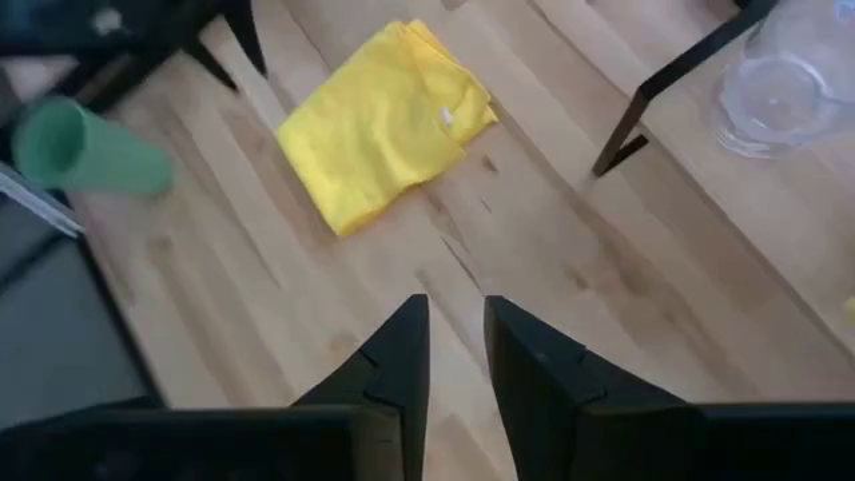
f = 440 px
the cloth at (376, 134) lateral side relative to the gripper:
left
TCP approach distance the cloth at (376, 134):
14.8 inches
